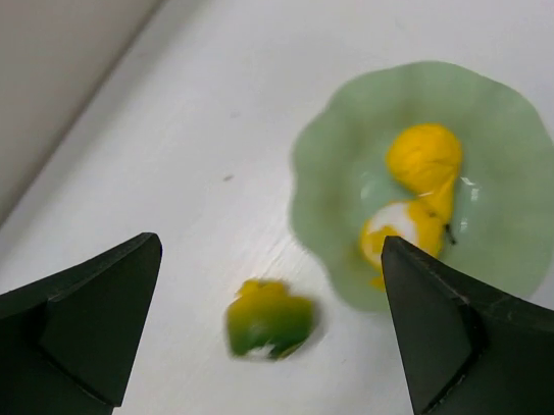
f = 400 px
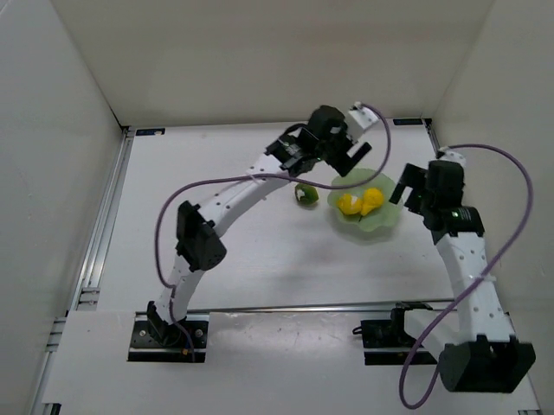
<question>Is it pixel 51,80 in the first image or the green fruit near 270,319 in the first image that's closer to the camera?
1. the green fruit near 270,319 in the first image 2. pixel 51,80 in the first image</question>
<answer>1. the green fruit near 270,319 in the first image</answer>
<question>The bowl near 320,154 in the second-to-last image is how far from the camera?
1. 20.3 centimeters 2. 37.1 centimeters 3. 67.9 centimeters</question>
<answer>2. 37.1 centimeters</answer>
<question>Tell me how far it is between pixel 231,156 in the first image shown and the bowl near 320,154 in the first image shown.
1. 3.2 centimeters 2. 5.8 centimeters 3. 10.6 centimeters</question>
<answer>3. 10.6 centimeters</answer>
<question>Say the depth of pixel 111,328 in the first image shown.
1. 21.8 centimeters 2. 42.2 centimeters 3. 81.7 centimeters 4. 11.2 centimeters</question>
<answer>4. 11.2 centimeters</answer>
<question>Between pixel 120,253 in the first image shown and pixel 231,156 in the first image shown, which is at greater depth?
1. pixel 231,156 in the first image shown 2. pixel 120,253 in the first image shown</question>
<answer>1. pixel 231,156 in the first image shown</answer>
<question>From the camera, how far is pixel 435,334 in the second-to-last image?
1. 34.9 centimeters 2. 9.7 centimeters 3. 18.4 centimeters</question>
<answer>2. 9.7 centimeters</answer>
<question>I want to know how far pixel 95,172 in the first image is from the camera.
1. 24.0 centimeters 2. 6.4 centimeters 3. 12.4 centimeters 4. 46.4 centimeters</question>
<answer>4. 46.4 centimeters</answer>
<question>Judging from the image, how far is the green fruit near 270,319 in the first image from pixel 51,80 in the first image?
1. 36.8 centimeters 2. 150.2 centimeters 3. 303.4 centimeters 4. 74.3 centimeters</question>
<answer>1. 36.8 centimeters</answer>
